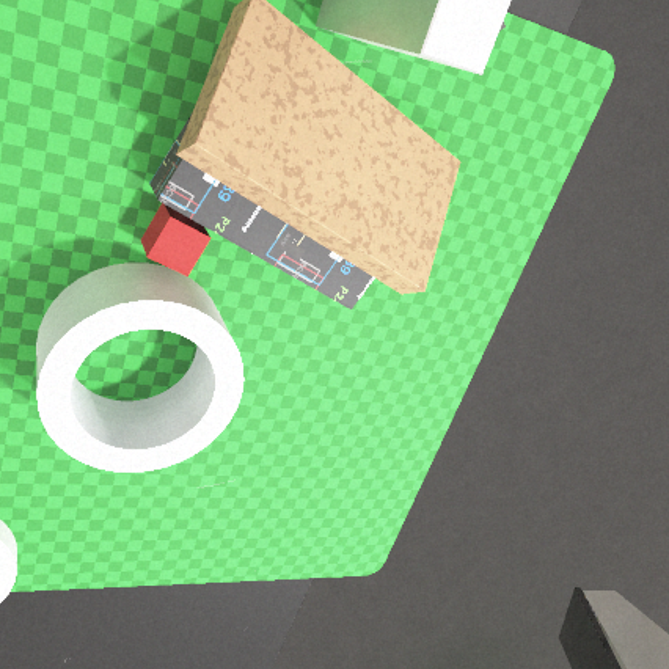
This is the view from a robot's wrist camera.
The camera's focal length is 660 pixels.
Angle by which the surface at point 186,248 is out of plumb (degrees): 90
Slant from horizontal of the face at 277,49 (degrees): 33
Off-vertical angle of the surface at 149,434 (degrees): 0
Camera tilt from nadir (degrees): 37
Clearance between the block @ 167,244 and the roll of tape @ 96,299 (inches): 0.3
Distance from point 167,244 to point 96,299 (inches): 1.8
